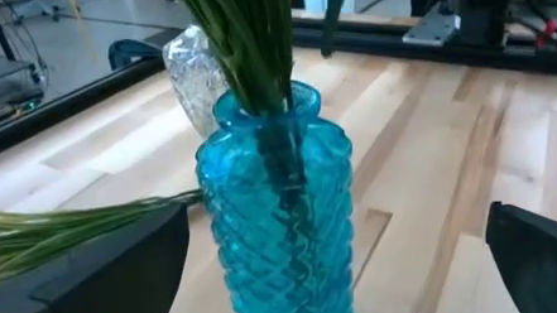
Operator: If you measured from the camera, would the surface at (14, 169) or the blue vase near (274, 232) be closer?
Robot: the blue vase near (274, 232)
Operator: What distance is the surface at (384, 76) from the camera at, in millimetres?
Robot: 458 millimetres
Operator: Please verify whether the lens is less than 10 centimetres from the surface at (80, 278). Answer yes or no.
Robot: yes
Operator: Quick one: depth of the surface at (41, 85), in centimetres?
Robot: 288.2 centimetres
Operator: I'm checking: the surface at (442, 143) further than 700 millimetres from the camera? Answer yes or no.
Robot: no
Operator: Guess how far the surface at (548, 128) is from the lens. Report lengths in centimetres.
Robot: 33.6 centimetres
